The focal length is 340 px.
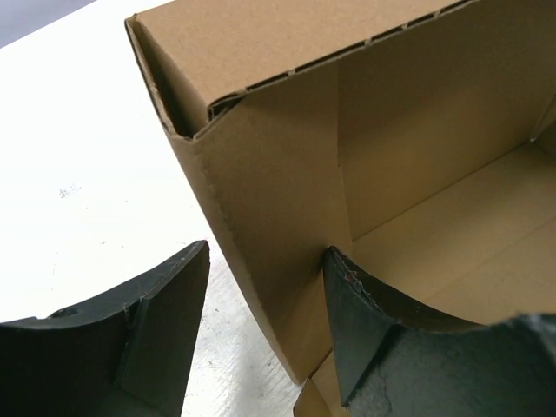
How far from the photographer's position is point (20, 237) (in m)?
0.27

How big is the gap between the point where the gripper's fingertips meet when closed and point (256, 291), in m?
0.03

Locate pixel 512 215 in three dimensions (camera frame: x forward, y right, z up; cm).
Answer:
(24.8, 17.4, -0.2)

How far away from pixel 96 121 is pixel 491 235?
14.08 inches

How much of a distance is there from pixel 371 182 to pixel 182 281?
12.6cm

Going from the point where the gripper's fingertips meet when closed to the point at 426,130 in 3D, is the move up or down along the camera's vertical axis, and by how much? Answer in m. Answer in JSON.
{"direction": "up", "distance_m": 0.061}

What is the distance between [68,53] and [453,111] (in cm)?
42.1

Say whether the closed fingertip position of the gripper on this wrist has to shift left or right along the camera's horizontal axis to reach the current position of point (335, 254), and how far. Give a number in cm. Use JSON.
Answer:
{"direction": "right", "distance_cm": 2.7}

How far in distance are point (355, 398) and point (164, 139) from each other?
0.923 feet

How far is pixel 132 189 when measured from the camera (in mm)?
286

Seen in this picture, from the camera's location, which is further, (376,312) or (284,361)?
(284,361)

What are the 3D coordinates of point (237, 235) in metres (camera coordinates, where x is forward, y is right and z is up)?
(0.101, -0.011, -0.007)

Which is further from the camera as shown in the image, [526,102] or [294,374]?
[526,102]

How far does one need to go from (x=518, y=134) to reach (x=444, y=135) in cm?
10.5

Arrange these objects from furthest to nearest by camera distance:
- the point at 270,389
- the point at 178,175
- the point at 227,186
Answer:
1. the point at 178,175
2. the point at 270,389
3. the point at 227,186

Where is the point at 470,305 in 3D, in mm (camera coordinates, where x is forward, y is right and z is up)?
(219, 126, -60)

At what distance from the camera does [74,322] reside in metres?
0.06

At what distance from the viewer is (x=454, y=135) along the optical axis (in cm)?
20.2

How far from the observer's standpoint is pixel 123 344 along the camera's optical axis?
7.0cm

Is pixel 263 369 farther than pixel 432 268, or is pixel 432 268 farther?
pixel 432 268

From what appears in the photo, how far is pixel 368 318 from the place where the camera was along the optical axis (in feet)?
0.25

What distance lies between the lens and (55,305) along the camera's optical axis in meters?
0.24

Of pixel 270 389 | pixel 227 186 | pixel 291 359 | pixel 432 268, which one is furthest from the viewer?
pixel 432 268

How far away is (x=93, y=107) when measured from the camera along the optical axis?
1.123 feet

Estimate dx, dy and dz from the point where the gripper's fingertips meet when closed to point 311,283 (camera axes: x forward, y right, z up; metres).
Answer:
(0.005, 0.021, -0.015)

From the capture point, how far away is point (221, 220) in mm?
95
